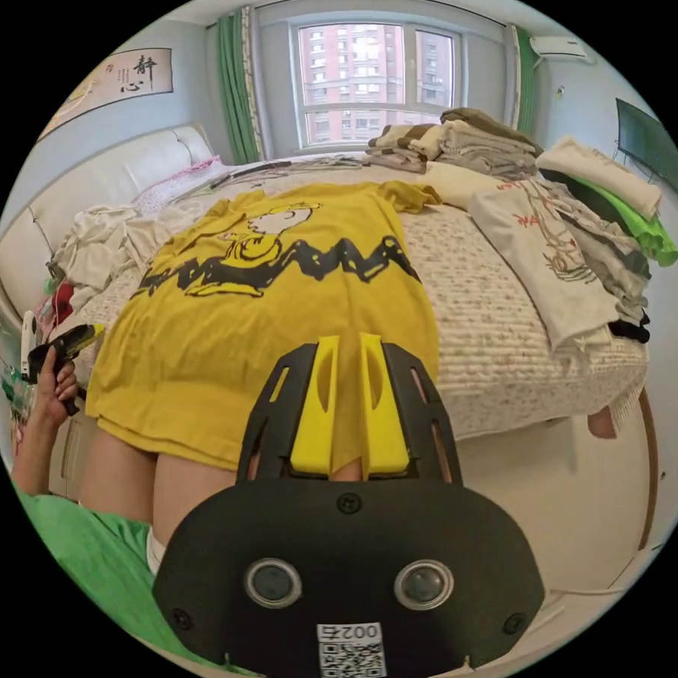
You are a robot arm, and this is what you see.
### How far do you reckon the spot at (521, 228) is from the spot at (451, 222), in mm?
146mm.

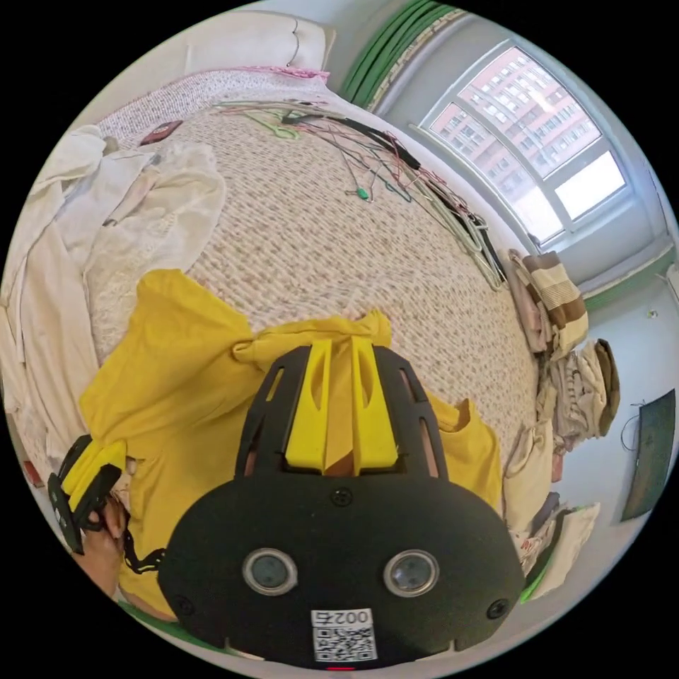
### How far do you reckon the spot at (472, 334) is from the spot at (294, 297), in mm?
373mm.

